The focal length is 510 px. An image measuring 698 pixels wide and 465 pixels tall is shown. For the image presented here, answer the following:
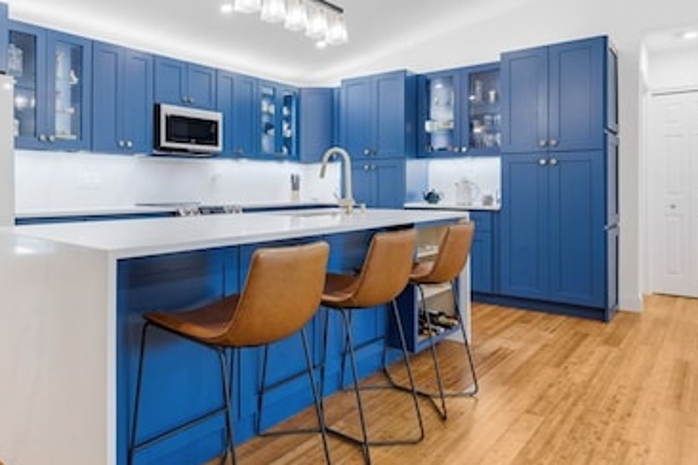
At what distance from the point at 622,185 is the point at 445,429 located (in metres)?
3.46

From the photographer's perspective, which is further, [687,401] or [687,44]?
[687,44]

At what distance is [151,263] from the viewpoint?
170 centimetres

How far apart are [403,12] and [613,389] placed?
142 inches

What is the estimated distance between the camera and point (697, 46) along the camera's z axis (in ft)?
18.1

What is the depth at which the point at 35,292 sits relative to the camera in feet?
5.18

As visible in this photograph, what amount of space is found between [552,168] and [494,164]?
0.91m

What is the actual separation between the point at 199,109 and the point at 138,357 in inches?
137

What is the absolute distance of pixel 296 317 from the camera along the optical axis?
5.53 feet

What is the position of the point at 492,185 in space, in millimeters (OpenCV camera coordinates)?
(1431, -515, 5668)

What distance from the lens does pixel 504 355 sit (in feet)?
11.8

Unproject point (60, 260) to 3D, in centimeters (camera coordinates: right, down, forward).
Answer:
(-91, 9, 146)

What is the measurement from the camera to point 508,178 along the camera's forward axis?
498 cm

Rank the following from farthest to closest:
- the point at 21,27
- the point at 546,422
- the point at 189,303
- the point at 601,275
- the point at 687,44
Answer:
the point at 687,44 → the point at 601,275 → the point at 21,27 → the point at 546,422 → the point at 189,303

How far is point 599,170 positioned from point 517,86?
100 centimetres

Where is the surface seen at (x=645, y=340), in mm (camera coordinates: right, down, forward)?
(2035, 739, 4170)

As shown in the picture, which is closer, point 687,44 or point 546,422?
point 546,422

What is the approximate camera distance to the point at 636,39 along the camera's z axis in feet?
15.9

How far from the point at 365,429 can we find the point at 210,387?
66 centimetres

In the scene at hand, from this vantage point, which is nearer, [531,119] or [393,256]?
[393,256]

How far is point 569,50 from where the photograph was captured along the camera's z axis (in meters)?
4.63

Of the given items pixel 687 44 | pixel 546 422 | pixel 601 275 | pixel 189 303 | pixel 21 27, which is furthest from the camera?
pixel 687 44

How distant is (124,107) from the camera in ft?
13.1
